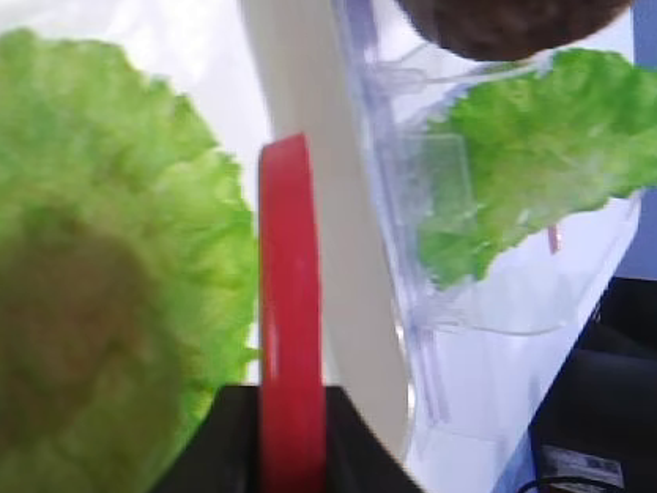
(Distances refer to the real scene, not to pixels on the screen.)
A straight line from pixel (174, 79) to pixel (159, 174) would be 0.039 m long.
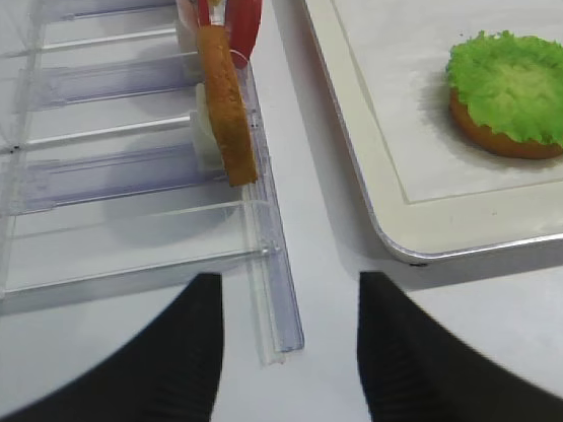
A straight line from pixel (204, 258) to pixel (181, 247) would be 0.018 m long.
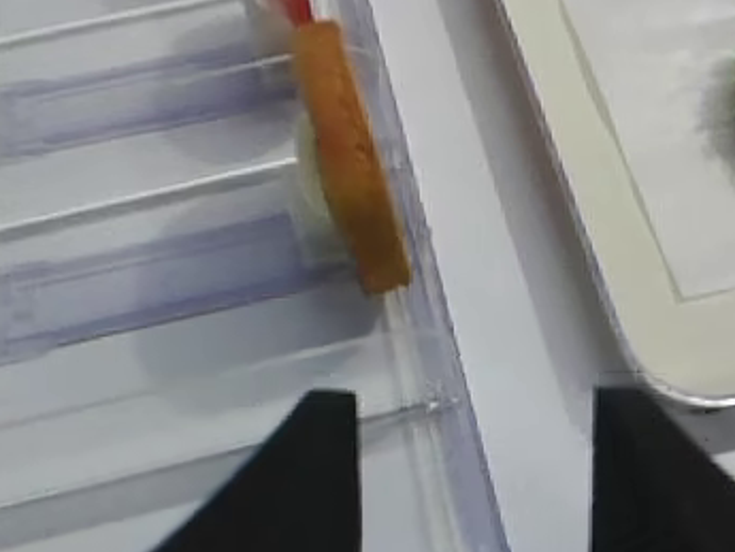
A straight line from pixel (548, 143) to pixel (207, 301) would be 0.145 m long.
